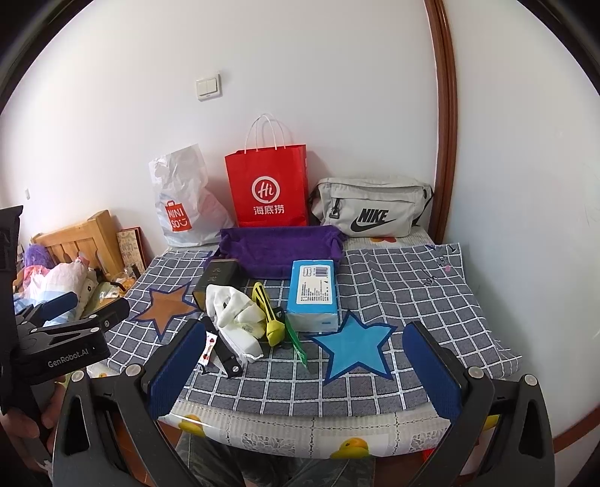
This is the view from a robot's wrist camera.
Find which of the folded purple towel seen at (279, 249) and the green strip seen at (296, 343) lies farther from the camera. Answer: folded purple towel
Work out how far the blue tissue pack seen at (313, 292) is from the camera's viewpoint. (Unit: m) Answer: 0.426
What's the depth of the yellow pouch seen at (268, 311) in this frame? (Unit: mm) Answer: 364
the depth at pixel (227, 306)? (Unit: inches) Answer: 13.9
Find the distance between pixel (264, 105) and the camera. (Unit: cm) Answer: 62.9
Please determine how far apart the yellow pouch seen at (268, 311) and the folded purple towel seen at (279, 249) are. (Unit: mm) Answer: 318
